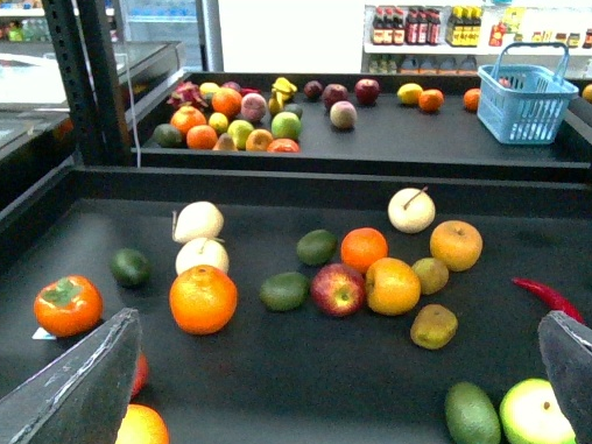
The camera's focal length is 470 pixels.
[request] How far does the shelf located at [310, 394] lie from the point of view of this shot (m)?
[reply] 0.594
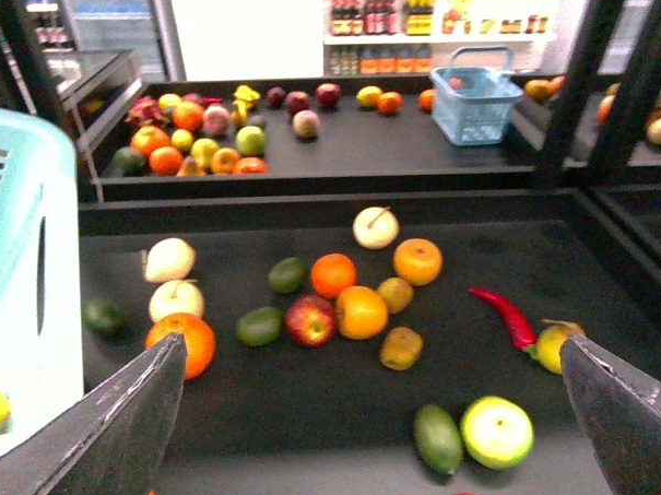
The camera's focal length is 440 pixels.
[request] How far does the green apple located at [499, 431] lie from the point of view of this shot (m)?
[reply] 0.530
